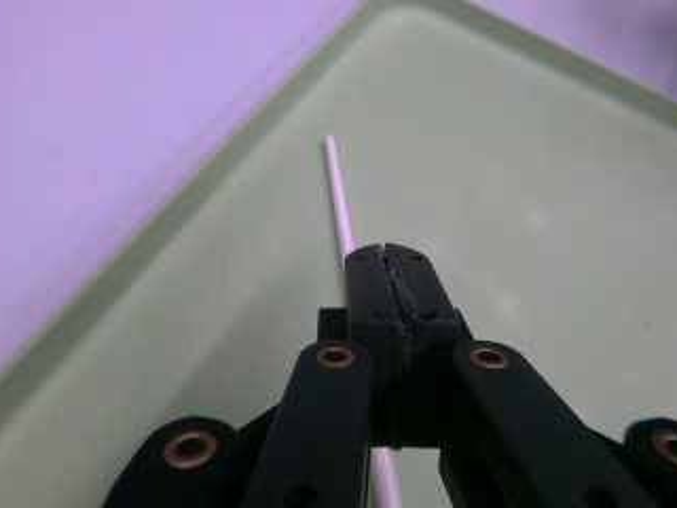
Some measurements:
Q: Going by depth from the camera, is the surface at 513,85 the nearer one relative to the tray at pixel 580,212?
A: no
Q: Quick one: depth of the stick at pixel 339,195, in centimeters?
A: 18.3 centimeters
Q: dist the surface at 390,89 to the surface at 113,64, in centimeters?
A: 12.7 centimeters
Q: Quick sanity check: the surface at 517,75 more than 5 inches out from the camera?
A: yes
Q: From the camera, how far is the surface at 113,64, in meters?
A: 0.206 meters
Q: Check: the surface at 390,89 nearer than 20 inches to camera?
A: yes
